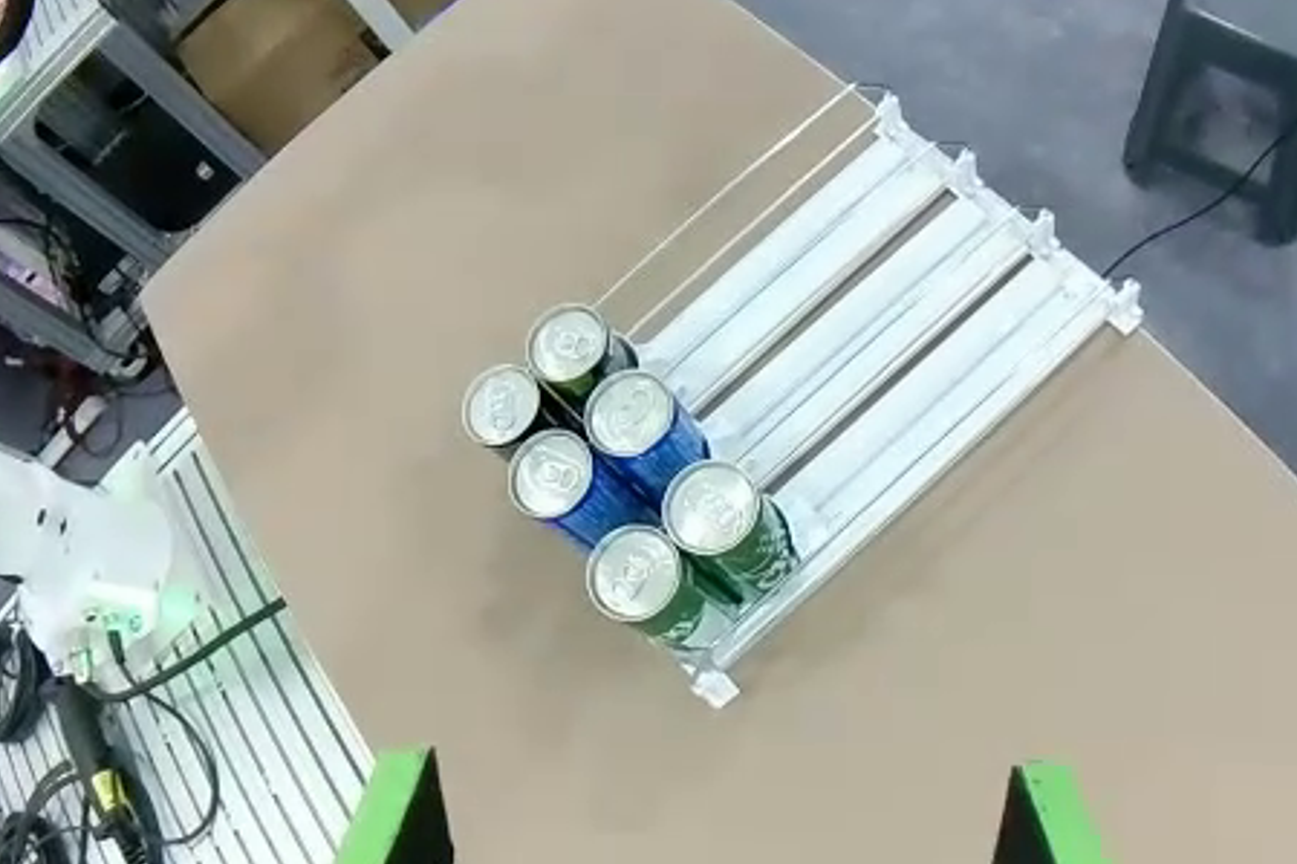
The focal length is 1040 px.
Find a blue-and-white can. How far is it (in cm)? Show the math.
Position in the image: (639, 429)
Endpoints: (612, 461), (674, 400)
Apparent size = √((674 − 612)² + (461 − 400)²) = 87 px
Real size ≈ 4.7 cm
Distance = focal length × real size ÷ apparent size = 1040 × 4.7 ÷ 87 = 56.2 cm
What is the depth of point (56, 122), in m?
1.905
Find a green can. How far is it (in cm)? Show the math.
Position in the image: (723, 521)
Endpoints: (700, 559), (763, 496)
Apparent size = √((763 − 700)² + (559 − 496)²) = 89 px
Real size ≈ 4.6 cm
Distance = focal length × real size ÷ apparent size = 1040 × 4.6 ÷ 89 = 53.8 cm
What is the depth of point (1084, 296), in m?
0.658
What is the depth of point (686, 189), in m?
0.778
